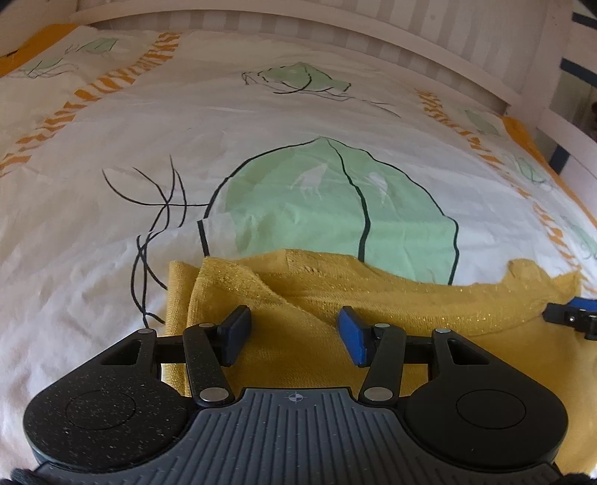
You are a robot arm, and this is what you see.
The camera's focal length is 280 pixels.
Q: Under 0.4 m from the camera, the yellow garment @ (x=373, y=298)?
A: Yes.
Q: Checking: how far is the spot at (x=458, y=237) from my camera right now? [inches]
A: Around 9 in.
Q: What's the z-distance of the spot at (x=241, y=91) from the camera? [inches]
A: Around 16 in.
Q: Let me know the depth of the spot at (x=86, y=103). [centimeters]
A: Around 30 cm.
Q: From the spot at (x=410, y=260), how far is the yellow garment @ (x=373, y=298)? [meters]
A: Around 0.07 m.
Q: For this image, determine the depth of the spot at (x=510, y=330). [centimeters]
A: Around 15 cm.
